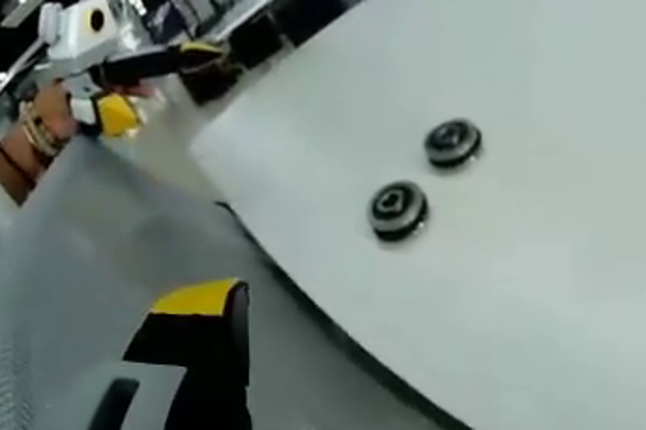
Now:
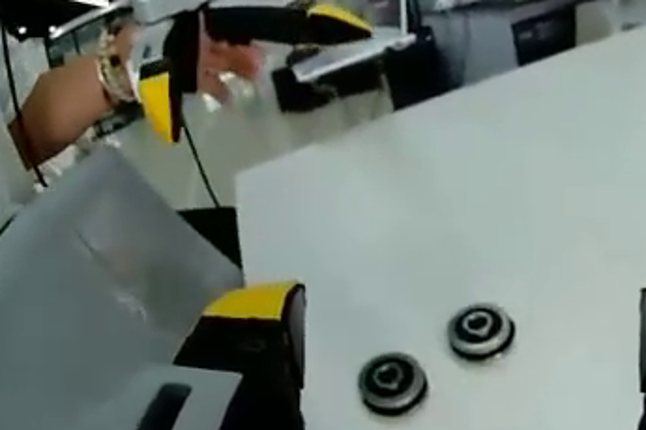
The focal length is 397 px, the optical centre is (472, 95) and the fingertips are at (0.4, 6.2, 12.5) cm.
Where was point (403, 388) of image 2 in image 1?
[405, 209]
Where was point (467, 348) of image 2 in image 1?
[442, 157]
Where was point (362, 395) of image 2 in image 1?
[371, 225]
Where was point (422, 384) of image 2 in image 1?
[421, 202]
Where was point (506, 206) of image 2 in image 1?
[443, 59]
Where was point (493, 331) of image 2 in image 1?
[462, 138]
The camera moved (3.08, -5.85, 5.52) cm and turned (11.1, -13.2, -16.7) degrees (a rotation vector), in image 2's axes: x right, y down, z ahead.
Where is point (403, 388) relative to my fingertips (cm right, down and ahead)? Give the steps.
Same point in image 1: (405, 209)
Lens distortion: too large to triangulate
Estimated depth ≈ 17.9 cm
Right of the camera ≈ -4.0 cm
Down from the camera ≈ 16.8 cm
Offset = (right, down, depth) − fingertips = (-4.0, 16.8, 17.9) − (0.4, 6.2, 12.5) = (-4.4, 10.6, 5.4) cm
Between the fingers? no
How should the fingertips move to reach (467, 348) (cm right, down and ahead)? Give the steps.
Same point in image 1: (442, 157)
Lens distortion: too large to triangulate
Estimated depth ≈ 20.9 cm
Right of the camera ≈ -0.4 cm
Down from the camera ≈ 15.6 cm
Offset = (right, down, depth) − fingertips = (-0.4, 15.6, 20.9) − (0.4, 6.2, 12.5) = (-0.8, 9.4, 8.4) cm
Between the fingers? no
